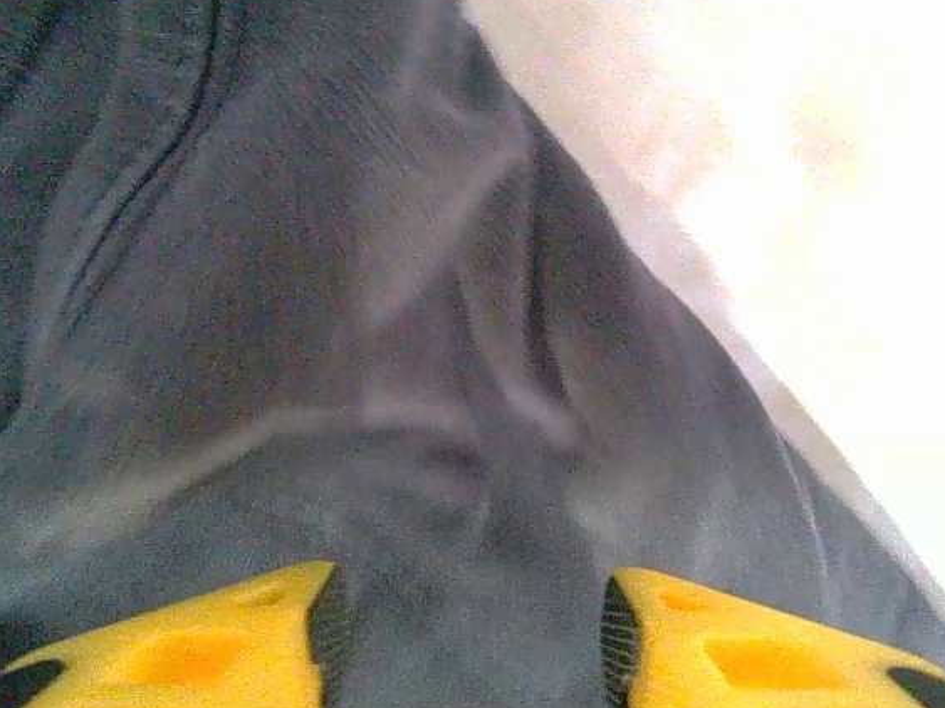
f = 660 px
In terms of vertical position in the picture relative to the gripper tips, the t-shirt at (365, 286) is further up.
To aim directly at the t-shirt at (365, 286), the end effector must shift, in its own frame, up.
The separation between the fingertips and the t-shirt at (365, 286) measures 5cm.
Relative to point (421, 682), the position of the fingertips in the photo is higher.
